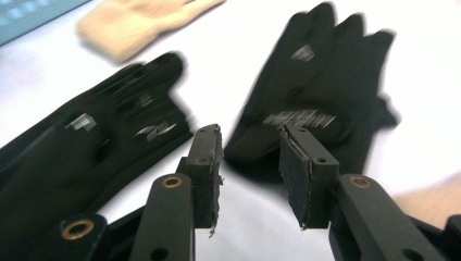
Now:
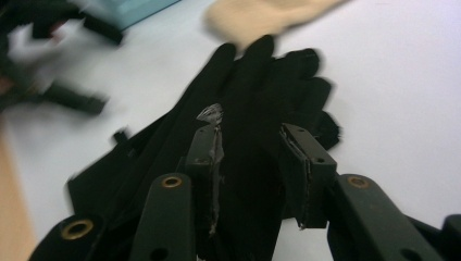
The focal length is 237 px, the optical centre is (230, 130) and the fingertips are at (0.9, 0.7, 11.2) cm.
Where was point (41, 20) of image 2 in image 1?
out of view
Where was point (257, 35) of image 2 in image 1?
[126, 44]
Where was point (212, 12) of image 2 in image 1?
[83, 25]
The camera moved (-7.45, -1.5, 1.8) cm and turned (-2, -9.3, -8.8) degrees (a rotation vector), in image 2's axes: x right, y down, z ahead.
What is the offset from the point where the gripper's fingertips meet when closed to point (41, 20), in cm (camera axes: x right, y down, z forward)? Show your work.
Match in image 1: out of view, so can't triangulate
Depth ~ 20.3 cm
Right of the camera = (x - centre x) * depth / focal length = (41 - 230) * 20.3 / 237 = -16.2 cm
Down from the camera = (y - centre y) * depth / focal length = (20 - 130) * 20.3 / 237 = -9.4 cm
Offset = (right, down, depth) - fingertips = (-16.2, -9.4, 20.3) - (0.9, 0.7, 11.2) = (-17.1, -10.1, 9.1) cm
Between the fingers? no
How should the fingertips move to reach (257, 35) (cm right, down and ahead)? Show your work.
Match in image 1: (126, 44)
Lens distortion: small
With the camera's turn undone = (126, 44) rotated by (2, 9.3, 8.8) degrees = (182, 28)
Parallax in x = 182 - 257 = -75 px
Pixels from centre = 182 - 230 = -48 px
Depth = (focal length * move right - pixels from centre * move ahead) / parallax = (237 * (-7.45) - (-48) * 1.8) / (-75) = (-1765.65 - (-86.4)) / (-75) = -1679.25 / (-75) = 22.4 cm
Right of the camera = (x - centre x) * depth / focal length = (257 - 230) * 22.4 / 237 = 2.6 cm
Down from the camera = (y - centre y) * depth / focal length = (35 - 130) * 22.4 / 237 = -9.0 cm
Offset = (right, down, depth) - fingertips = (2.6, -9.0, 22.4) - (0.9, 0.7, 11.2) = (1.7, -9.7, 11.2) cm
Between the fingers? no
